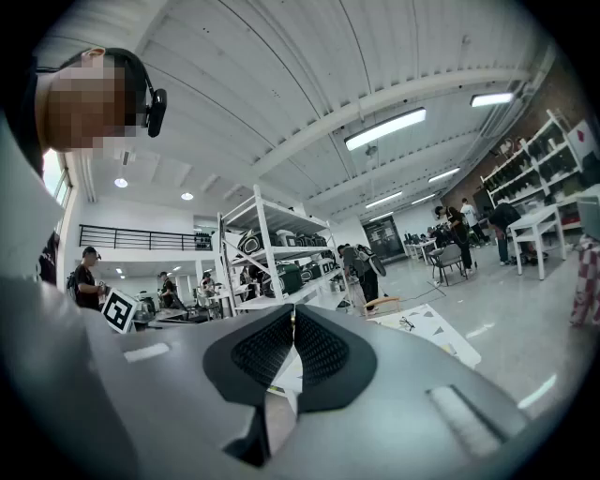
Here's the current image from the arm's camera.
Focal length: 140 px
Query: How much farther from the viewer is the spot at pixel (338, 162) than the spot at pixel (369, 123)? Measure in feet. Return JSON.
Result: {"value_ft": 2.8}
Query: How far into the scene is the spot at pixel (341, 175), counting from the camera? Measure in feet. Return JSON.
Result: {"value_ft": 9.8}
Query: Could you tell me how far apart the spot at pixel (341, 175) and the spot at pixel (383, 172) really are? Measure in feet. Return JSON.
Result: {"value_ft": 3.4}
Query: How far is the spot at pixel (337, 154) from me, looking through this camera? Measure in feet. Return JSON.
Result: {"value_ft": 7.4}
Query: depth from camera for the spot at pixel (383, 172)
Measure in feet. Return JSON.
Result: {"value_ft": 9.3}
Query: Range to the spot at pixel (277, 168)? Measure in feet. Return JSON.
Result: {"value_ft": 7.4}
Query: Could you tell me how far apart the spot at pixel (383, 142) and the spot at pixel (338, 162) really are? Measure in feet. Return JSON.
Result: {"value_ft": 3.1}
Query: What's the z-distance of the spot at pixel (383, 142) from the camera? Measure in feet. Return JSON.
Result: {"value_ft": 6.9}
